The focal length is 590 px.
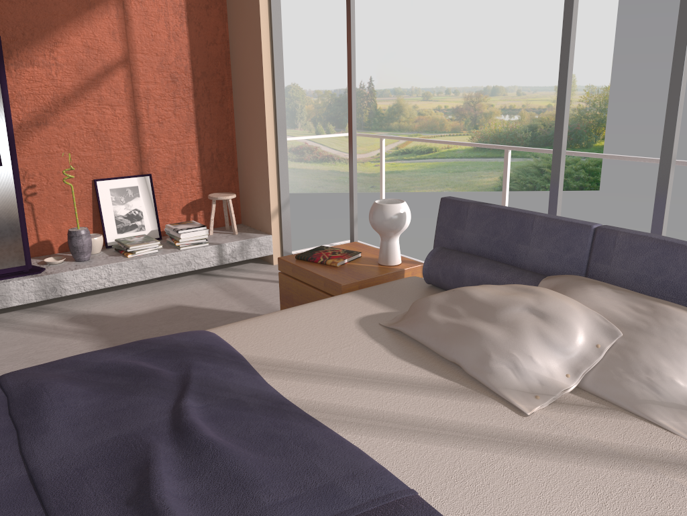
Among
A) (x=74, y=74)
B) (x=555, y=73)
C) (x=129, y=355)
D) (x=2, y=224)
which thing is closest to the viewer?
(x=129, y=355)

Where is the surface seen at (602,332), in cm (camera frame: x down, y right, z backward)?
(24, 83, -191)

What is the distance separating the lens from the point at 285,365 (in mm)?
2072

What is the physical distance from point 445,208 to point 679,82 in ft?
3.63

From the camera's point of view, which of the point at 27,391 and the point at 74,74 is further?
the point at 74,74

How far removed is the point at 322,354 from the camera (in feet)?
7.06

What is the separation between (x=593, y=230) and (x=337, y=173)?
783 inches

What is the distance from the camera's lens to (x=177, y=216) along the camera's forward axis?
5.21 meters

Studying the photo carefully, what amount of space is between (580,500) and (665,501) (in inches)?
7.5

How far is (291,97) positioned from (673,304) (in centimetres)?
2044

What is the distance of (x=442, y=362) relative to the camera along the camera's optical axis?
2069 mm

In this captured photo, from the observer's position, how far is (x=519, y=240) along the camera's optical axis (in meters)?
2.58

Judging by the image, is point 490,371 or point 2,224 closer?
point 490,371

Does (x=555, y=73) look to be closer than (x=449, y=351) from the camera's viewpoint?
No

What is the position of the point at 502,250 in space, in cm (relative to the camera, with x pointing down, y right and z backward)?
(-3, 71, -266)

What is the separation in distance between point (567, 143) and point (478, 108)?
343 cm

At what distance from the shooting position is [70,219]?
15.4ft

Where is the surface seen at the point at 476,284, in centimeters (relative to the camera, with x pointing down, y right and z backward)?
(11, 57, -255)

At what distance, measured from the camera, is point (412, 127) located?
69.9 ft

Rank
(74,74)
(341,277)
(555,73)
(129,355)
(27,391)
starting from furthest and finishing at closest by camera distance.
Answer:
1. (555,73)
2. (74,74)
3. (341,277)
4. (129,355)
5. (27,391)

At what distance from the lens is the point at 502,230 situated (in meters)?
2.65

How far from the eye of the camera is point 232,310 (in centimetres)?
418

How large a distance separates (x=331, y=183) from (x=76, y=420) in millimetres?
20620
